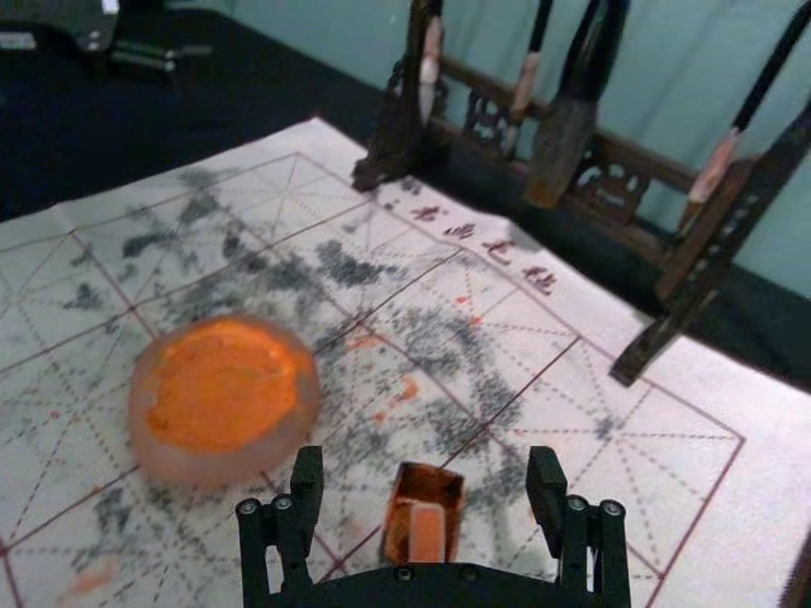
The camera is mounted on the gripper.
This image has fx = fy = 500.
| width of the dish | 9.0 centimetres. |
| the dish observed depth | 22.0 centimetres. |
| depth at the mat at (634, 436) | 26.2 centimetres. |
